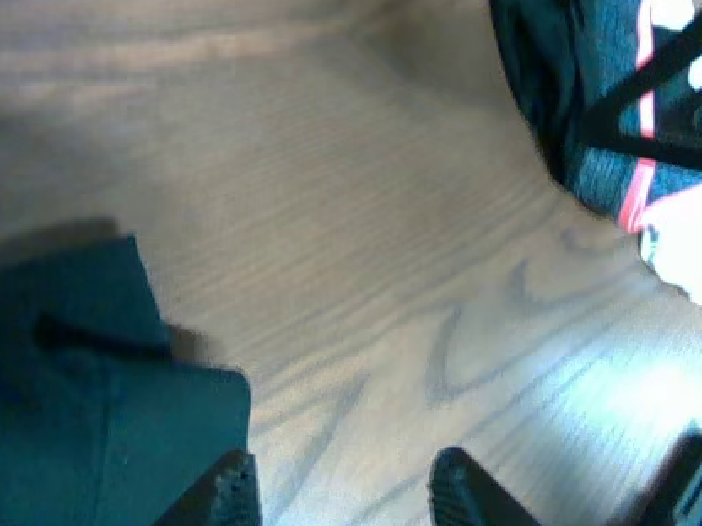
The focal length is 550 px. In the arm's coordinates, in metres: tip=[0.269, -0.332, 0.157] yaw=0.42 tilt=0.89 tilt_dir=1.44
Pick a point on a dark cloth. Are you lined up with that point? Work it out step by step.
Dark cloth: at (14, 430)
Where the gripper would land if it went straight down: (142, 449)
Offset right in the image ≈ -0.045 m
Offset up in the image ≈ 0.007 m
Image right, in the arm's axes = (cos(yaw), sin(yaw)) = (cos(0.42), sin(0.42)) = (0.913, 0.408)
Image up, in the arm's axes = (-sin(yaw), cos(yaw)) = (-0.408, 0.913)
Move = offset right * image right + offset up * image up = -0.045 * (0.913, 0.408) + 0.007 * (-0.408, 0.913) = (-0.044, -0.012) m
New position = tip + move = (0.269, -0.332) + (-0.044, -0.012) = (0.225, -0.344) m
Length of the move = sqrt((-0.044)^2 + (-0.012)^2) = 0.046 m
Lined up (within 0.02 m)? 0.046 >= 0.02, so no
